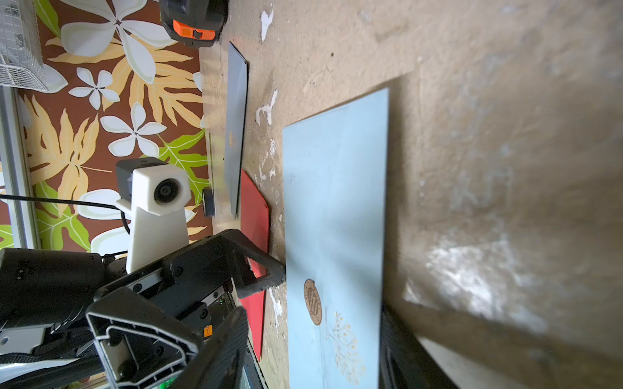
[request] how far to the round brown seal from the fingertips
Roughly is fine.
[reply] around 7 cm
